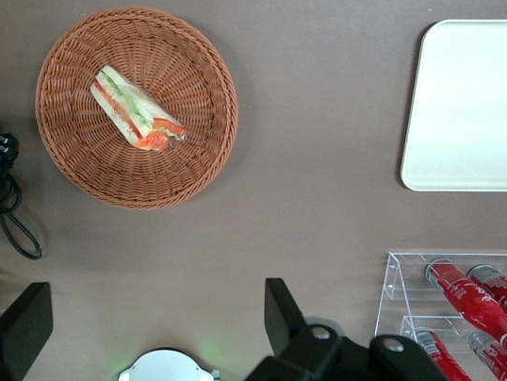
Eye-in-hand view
For a 17cm opening, is the round reddish-brown basket at column 76, row 71 narrow enough? Yes or no?
No

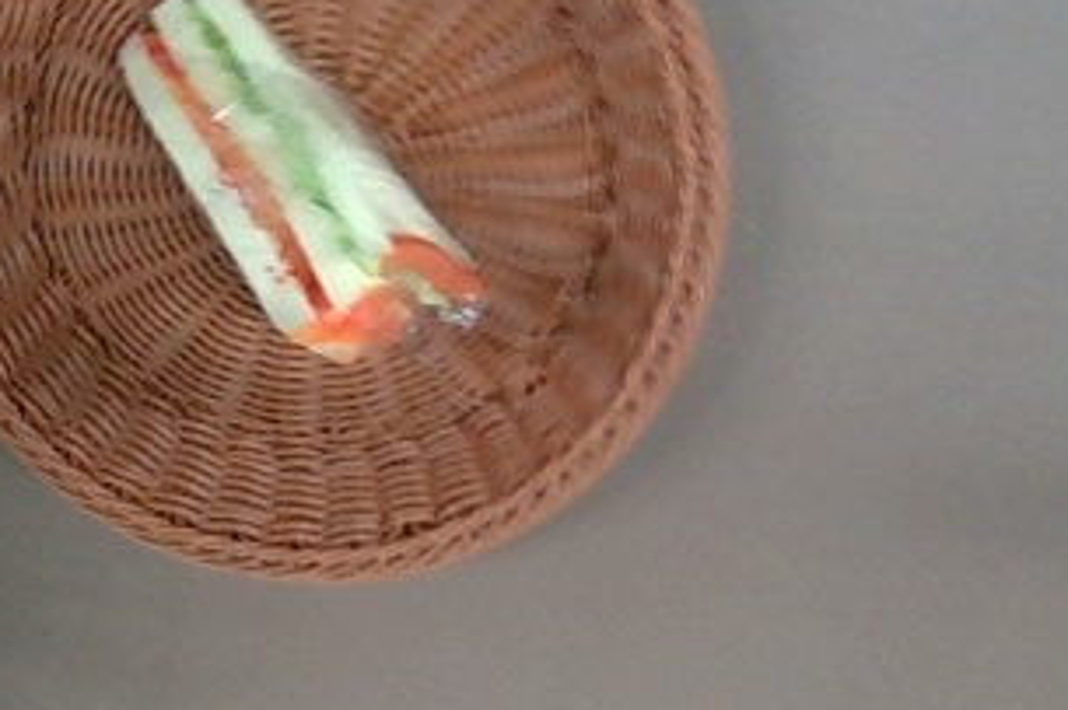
For a 11cm opening, is the sandwich at column 299, row 173 narrow enough? Yes or no?
Yes

